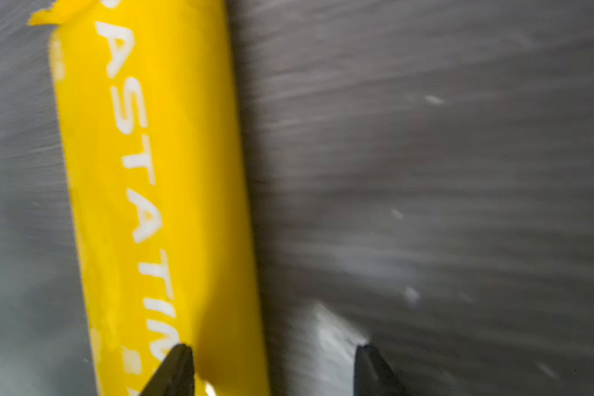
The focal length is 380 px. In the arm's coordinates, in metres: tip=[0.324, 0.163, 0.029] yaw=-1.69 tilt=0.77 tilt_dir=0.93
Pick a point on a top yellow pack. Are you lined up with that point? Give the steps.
Top yellow pack: at (140, 38)
Where the gripper would land if it went straight down: (307, 333)
Error right in the picture ~ -0.036 m
Error up in the picture ~ 0.075 m
Picture right, in the arm's axes = (cos(yaw), sin(yaw)) = (cos(-1.69), sin(-1.69)) = (-0.119, -0.993)
Picture up, in the arm's axes = (-sin(yaw), cos(yaw)) = (0.993, -0.119)
Move = error right * picture right + error up * picture up = -0.036 * (-0.119, -0.993) + 0.075 * (0.993, -0.119) = (0.079, 0.027) m
Goal = tip + move = (0.324, 0.163) + (0.079, 0.027) = (0.403, 0.190) m
Length of the move = sqrt(0.079**2 + 0.027**2) = 0.083 m
Lined up (within 0.02 m)? 0.083 >= 0.02, so no
